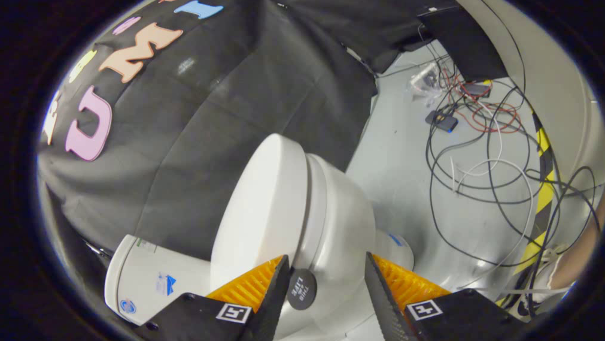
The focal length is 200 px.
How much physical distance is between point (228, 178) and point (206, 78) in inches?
18.24

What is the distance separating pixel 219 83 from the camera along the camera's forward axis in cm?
64.9

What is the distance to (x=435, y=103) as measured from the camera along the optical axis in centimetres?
53.9

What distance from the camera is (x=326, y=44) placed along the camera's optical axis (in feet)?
2.625

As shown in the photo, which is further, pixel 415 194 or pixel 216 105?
pixel 216 105

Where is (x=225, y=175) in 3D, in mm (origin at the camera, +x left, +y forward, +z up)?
(289, 693, -19)

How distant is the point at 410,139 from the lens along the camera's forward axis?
583 millimetres

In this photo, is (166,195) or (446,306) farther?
(166,195)

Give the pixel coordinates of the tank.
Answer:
[145, 283]

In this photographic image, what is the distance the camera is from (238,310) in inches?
2.48

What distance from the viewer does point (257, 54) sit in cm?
70.1

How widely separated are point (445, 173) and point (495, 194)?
15.7 centimetres

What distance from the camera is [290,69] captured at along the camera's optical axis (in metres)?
0.768

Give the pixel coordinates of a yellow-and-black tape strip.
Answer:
[543,198]

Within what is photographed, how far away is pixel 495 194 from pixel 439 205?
15.3cm

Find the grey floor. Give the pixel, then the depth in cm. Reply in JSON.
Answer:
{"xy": [397, 175], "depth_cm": 56.2}

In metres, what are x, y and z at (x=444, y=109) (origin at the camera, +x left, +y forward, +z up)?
(-0.452, 0.487, 0.242)

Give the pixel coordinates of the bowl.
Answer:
[346,222]

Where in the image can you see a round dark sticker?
[302, 289]

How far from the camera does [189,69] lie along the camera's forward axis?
1.890 ft

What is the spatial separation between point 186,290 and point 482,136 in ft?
2.792

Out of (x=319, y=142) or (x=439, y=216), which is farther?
(x=319, y=142)
